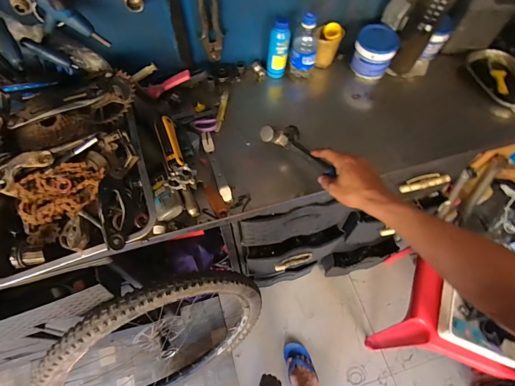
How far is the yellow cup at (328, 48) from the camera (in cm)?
81.4
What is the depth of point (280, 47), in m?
0.754
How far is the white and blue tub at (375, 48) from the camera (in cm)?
81.2
